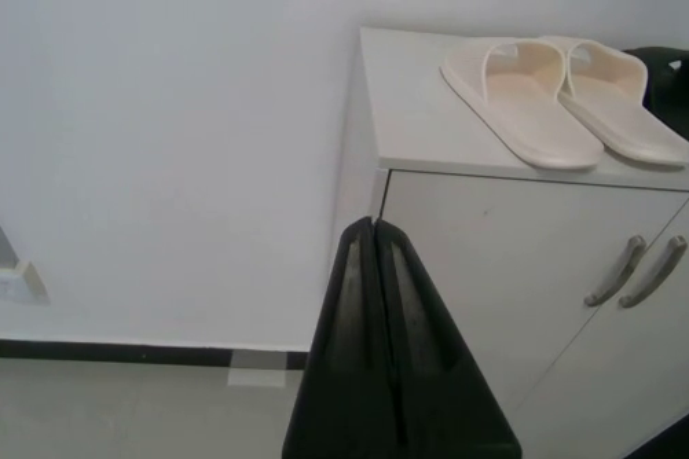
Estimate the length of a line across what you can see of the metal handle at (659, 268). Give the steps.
True size ≈ 7.5 cm
Endpoints: (628, 306), (684, 240)
Size in pixels = √((684 − 628)² + (306 − 240)²) = 87 px
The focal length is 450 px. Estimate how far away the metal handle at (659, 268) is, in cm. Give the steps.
Distance from the camera = focal length × true size ÷ size in pixels = 450 × 7.5 ÷ 87 = 38.8 cm
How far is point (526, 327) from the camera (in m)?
0.424
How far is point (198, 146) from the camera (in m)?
0.559
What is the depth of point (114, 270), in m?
0.705
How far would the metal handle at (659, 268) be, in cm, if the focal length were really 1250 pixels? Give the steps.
Distance from the camera = focal length × true size ÷ size in pixels = 1250 × 7.5 ÷ 87 = 107.8 cm
